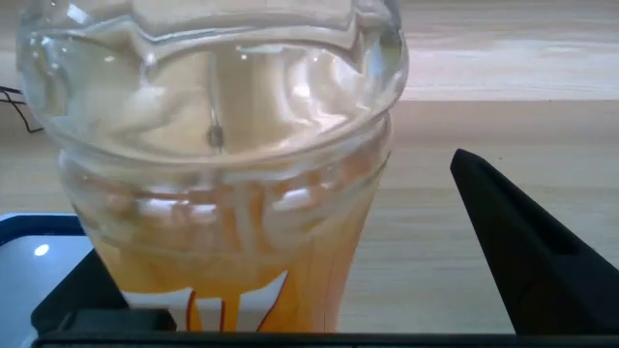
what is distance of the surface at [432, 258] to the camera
225 mm
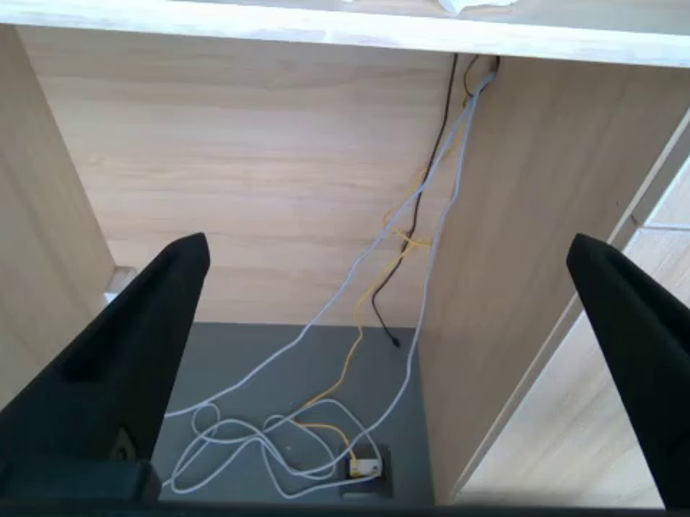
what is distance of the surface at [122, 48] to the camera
764 mm
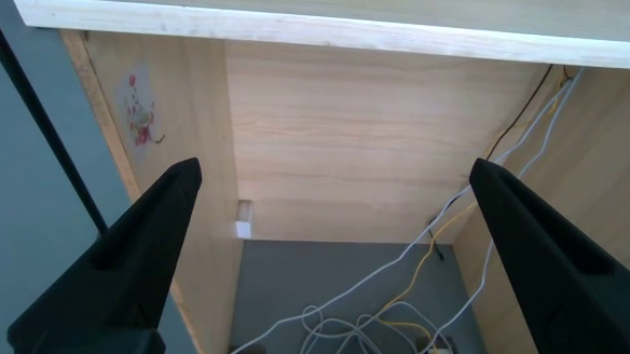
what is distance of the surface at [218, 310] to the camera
787 mm
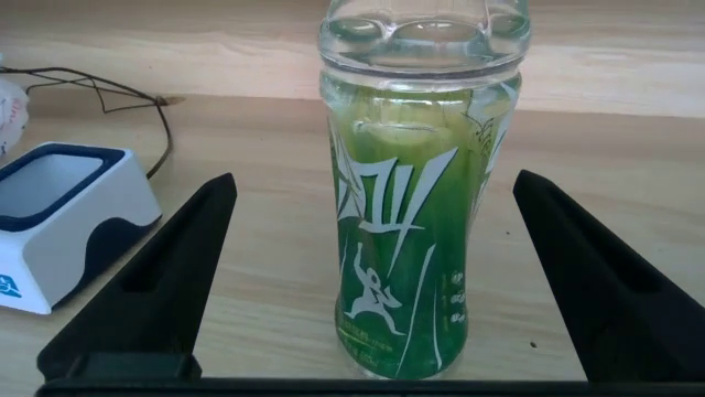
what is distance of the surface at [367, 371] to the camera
185 mm
